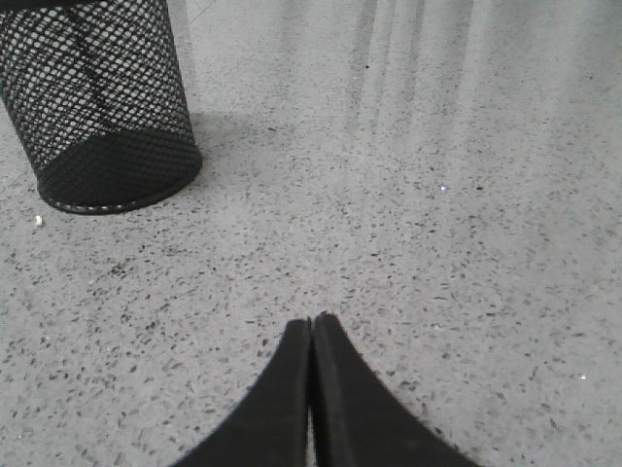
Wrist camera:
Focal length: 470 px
**Along the viewing direction, how far away is the bucket at x=102, y=108 in cm?**
20.8 cm

**Estimate the camera's range to pixel x=328, y=246. Measure in cm.**
20.4 cm

**What distance is pixel x=176, y=187 from the camera at in cm?**
24.0 cm

**Depth check: which is nearer the camera, pixel x=102, y=257 or pixel x=183, y=437?**
Pixel x=183, y=437

**Which is the more distant of pixel x=310, y=205 and pixel x=7, y=25?**
Pixel x=310, y=205

**Let me know the depth of pixel x=439, y=267. Measure in cm.**
19.1 cm

**Tell me the distance between the bucket at x=102, y=108 and pixel x=310, y=205. Measure in cm.**
10.1 cm

